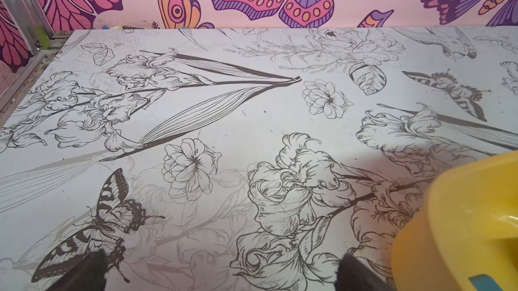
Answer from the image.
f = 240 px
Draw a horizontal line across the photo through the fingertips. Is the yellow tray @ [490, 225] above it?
yes

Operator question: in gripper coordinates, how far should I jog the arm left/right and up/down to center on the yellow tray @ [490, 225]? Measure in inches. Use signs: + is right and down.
(8.1, 2.1)

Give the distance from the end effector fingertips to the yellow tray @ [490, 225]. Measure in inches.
8.8

